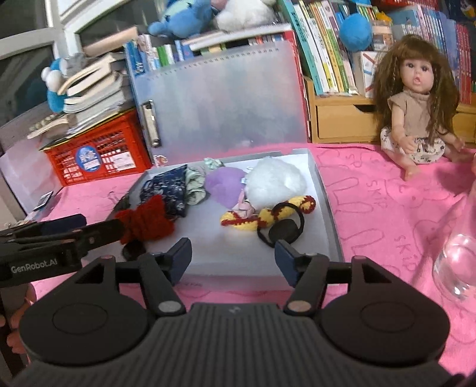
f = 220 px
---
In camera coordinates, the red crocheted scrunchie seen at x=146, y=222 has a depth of 259 mm.
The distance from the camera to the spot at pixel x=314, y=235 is 233 mm.
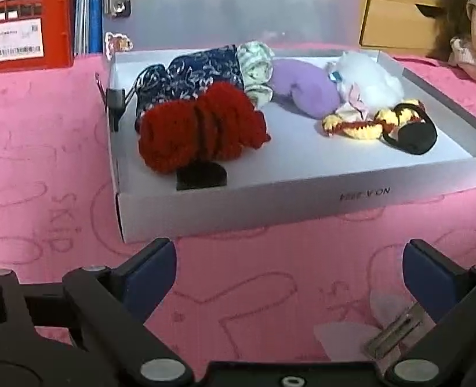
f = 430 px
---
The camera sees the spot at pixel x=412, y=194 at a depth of 278 mm.
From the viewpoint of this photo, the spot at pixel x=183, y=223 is 240 mm away.
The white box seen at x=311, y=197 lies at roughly 253 mm from the camera.
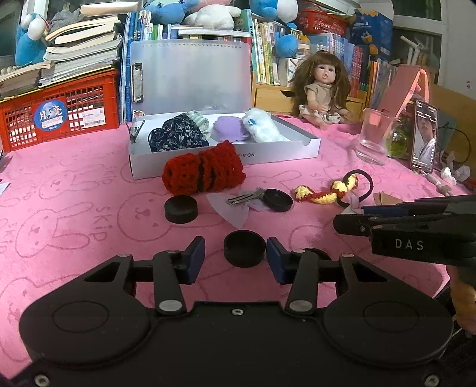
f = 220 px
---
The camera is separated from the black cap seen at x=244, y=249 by 172 mm.
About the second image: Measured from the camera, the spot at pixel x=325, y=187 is 251 mm away.
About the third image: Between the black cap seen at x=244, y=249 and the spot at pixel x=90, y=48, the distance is 530 mm.
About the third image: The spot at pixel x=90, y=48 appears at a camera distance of 345 mm.
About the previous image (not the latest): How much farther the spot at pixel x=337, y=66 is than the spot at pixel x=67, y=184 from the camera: 110 mm.
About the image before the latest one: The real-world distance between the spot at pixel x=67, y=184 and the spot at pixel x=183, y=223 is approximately 96 mm.
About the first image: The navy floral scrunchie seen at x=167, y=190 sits 306 mm from the camera.
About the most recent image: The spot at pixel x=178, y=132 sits 324 mm from the camera.
